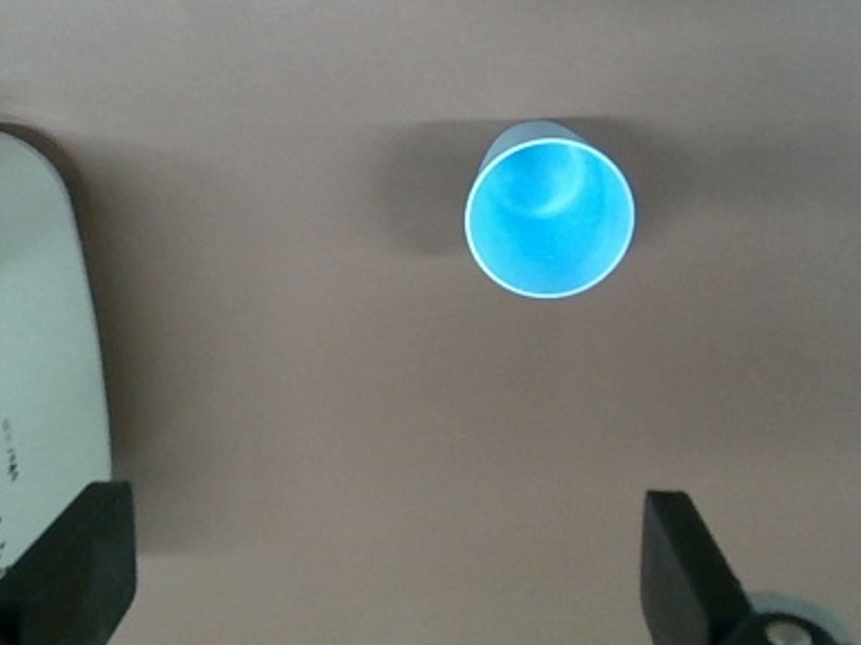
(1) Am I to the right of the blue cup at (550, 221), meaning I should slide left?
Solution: no
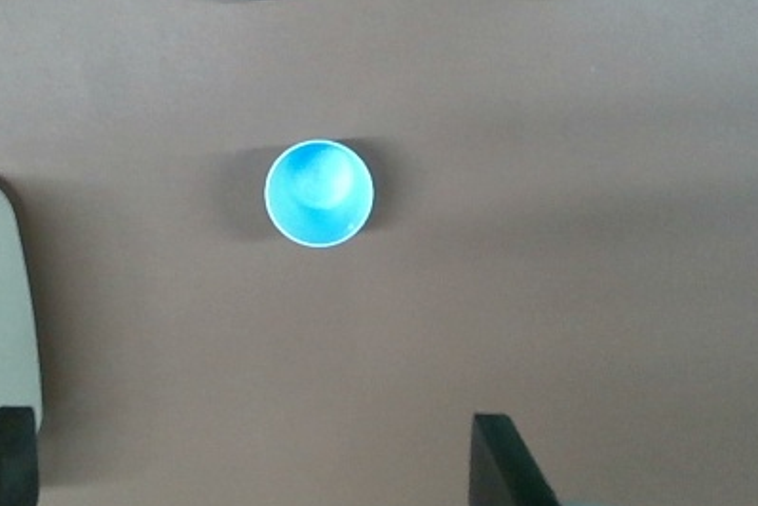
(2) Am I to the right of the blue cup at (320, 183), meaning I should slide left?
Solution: no
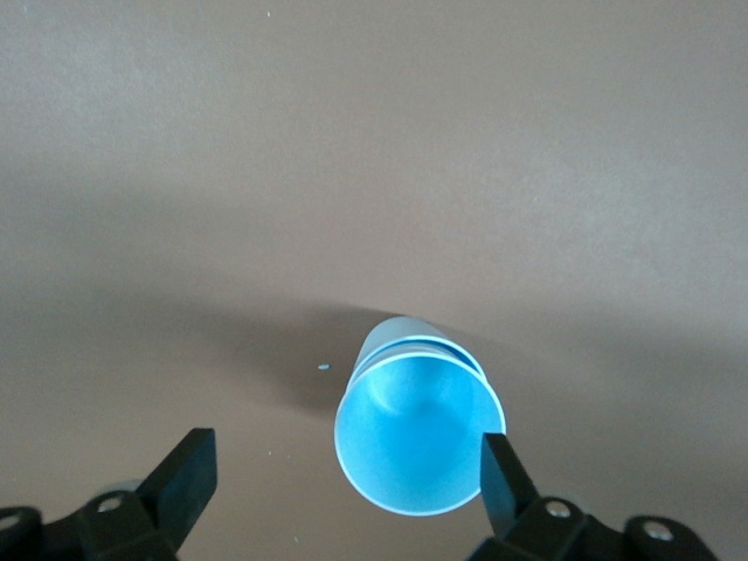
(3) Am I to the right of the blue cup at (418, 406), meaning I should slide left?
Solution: no
